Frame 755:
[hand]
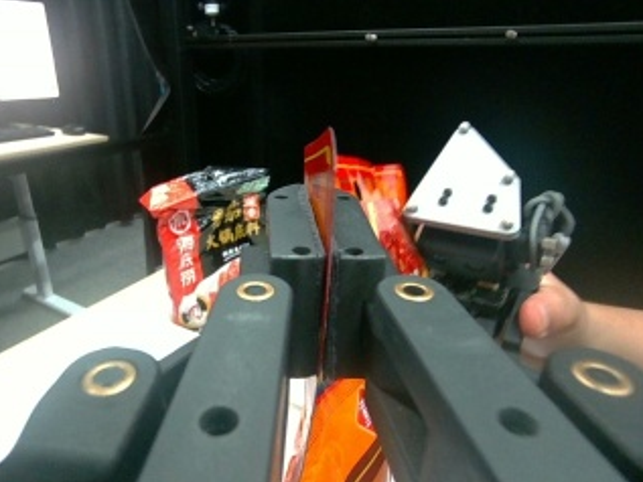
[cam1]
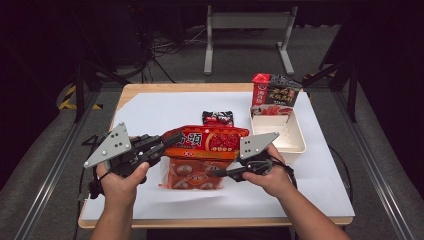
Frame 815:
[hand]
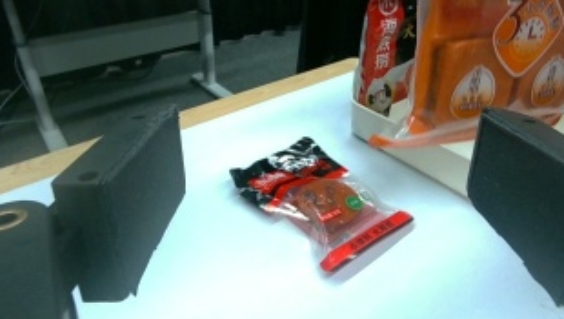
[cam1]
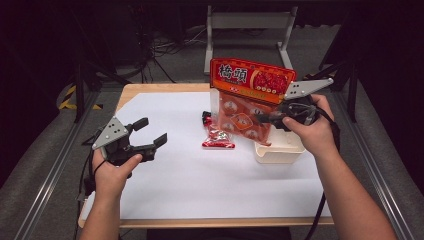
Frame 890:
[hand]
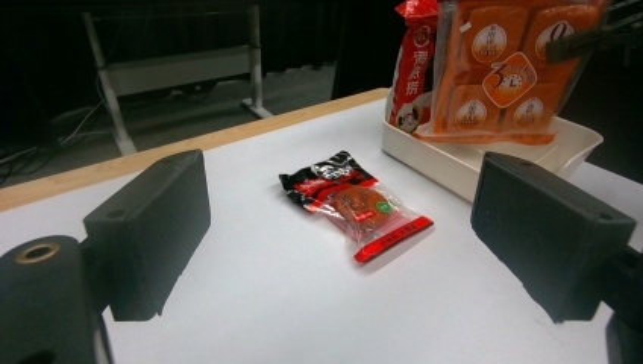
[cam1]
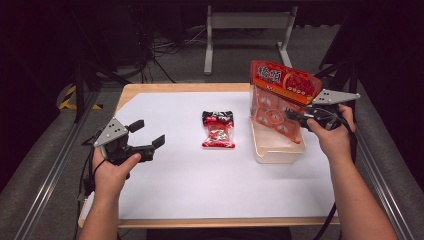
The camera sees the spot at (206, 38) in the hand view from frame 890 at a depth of 2085 millimeters.
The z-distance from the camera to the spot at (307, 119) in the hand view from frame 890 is 579 millimeters.
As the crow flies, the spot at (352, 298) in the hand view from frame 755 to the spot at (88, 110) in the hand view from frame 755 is 2602 millimeters.
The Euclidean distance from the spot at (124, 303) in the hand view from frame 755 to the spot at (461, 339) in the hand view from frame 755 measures 630 millimeters.
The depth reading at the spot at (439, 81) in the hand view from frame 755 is 1076 millimeters.
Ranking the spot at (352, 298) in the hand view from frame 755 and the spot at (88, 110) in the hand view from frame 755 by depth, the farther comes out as the spot at (88, 110) in the hand view from frame 755.
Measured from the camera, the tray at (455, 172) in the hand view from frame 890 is 398 millimeters away.
